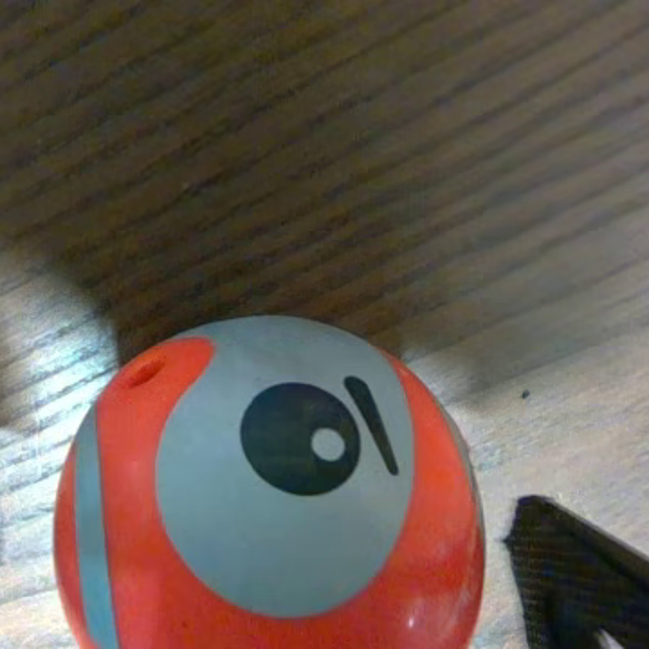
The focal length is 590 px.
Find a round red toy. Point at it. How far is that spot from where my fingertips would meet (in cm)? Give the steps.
Where the fingertips would meet: at (245, 536), depth ≈ 9.5 cm
Round red toy: at (271, 511), depth ≈ 6.3 cm
Ahead = object depth - fingertip depth = 6.3 - 9.5 = -3.2 cm
Right of the fingertips ≈ 0.3 cm
Down from the fingertips ≈ -1.4 cm
Distance = √(ahead² + right² + down²) = √((-3.2)² + 0.3² + (-1.4)²) = 3.5 cm
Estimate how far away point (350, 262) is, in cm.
10.3
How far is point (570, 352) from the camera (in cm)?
11.1
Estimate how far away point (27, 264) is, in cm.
10.1
